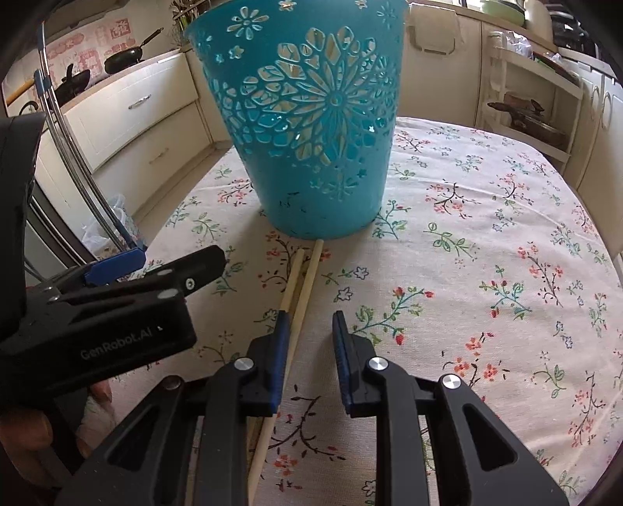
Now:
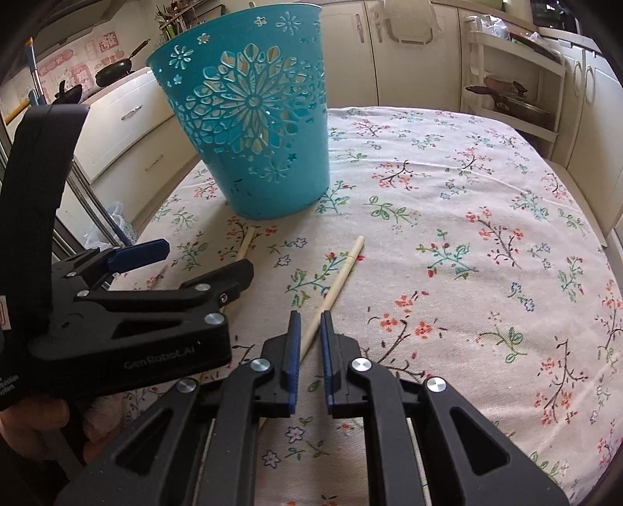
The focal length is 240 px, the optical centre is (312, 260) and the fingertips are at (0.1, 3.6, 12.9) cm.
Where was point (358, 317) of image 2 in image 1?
[433, 362]
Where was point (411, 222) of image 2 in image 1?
[472, 255]
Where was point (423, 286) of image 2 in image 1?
[489, 327]
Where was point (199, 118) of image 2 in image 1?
[256, 109]
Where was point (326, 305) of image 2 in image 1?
[399, 350]
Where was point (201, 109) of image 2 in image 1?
[263, 97]
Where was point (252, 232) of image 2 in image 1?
[302, 255]
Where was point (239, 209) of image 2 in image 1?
[283, 225]
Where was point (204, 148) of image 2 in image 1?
[254, 148]
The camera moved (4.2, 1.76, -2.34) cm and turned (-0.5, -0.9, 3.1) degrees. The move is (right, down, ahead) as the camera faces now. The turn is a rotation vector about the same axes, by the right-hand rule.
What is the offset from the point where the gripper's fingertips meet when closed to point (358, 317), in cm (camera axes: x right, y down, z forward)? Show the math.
Match in image 1: (433, 362)
Lens distortion: too large to triangulate
Estimated depth ≈ 12.8 cm
Right of the camera = (x − centre x) × depth ÷ focal length = (358 − 312) × 12.8 ÷ 240 = 2.5 cm
Down from the camera = (y − centre y) × depth ÷ focal length = (317 − 260) × 12.8 ÷ 240 = 3.0 cm
From the fingertips = (right, down, depth) − fingertips = (2.5, 3.0, 12.8) − (0.1, 3.6, 12.9) = (2.4, -0.6, -0.1) cm
Between the fingers? maybe
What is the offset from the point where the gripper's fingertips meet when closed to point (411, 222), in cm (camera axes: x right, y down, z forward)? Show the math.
Match in image 1: (472, 255)
Lens distortion: too large to triangulate
Estimated depth ≈ 16.4 cm
Right of the camera ≈ 7.3 cm
Down from the camera ≈ -2.8 cm
From the fingertips = (right, down, depth) − fingertips = (7.3, -2.8, 16.4) − (0.1, 3.6, 12.9) = (7.2, -6.4, 3.5) cm
Between the fingers? no
